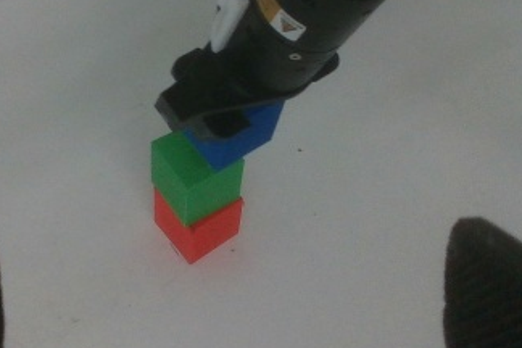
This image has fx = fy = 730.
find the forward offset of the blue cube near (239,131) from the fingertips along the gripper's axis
12.3 inches

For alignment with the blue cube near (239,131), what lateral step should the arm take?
right: 0.9 inches

